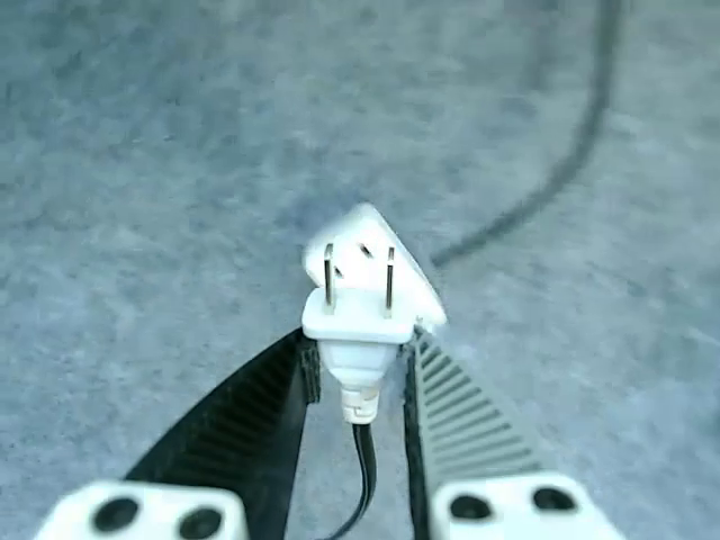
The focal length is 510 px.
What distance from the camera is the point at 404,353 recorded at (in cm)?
12.1

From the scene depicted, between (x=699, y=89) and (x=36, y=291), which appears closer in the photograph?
(x=699, y=89)

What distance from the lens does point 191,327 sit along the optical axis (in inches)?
8.13

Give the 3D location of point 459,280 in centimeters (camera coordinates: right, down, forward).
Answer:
(3.9, 0.4, 20.0)

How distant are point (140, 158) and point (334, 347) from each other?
0.11 metres

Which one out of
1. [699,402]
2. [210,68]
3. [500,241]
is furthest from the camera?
[699,402]

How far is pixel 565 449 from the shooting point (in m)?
0.23

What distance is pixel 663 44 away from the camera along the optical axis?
17.2cm

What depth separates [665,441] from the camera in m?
0.23

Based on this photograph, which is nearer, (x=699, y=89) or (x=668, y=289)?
(x=699, y=89)

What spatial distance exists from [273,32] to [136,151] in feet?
0.21

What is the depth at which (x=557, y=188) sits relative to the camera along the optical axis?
0.19 meters

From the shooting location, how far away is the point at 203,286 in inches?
7.90

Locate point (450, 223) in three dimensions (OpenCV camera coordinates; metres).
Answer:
(0.035, -0.018, 0.193)

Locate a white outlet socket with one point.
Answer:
[363, 228]

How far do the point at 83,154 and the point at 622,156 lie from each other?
19.5 cm

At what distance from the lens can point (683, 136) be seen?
7.17 inches

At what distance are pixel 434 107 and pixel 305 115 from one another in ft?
0.15

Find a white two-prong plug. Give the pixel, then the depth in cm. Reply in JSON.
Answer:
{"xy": [358, 322], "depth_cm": 12.2}
